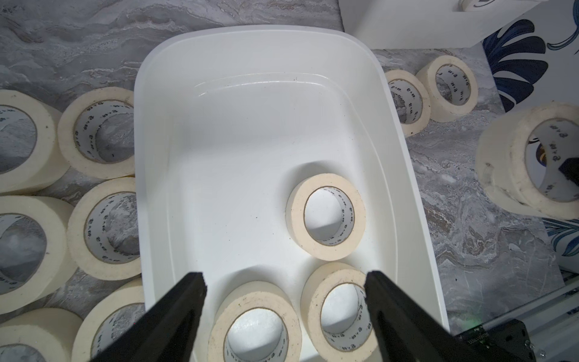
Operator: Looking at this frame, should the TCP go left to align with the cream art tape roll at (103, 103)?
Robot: yes
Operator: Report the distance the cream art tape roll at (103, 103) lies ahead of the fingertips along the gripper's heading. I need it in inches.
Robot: 8.3 in
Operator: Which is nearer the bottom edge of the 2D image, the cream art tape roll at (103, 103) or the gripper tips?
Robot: the gripper tips
